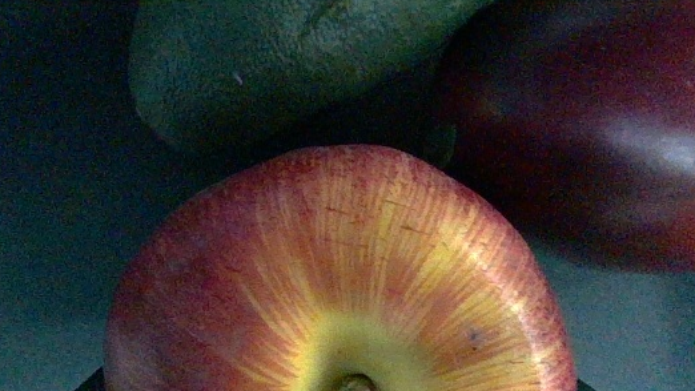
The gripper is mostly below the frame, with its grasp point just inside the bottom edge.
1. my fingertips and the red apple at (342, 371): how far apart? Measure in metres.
~0.031 m
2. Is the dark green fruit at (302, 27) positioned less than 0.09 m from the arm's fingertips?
yes
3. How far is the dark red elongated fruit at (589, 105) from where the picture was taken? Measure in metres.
~0.089 m
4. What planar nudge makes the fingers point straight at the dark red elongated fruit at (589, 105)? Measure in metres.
0.043 m to the right and 0.047 m up
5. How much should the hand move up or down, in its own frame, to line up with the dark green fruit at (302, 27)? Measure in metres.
0.058 m up
